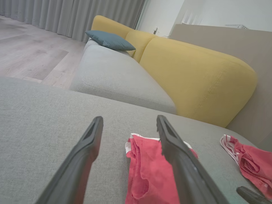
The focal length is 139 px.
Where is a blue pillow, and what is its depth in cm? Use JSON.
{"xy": [110, 41], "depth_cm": 156.7}
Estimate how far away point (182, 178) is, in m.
0.064
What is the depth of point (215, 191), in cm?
5.4
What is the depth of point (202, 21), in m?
1.655
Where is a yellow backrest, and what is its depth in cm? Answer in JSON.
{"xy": [196, 76], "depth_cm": 74.4}
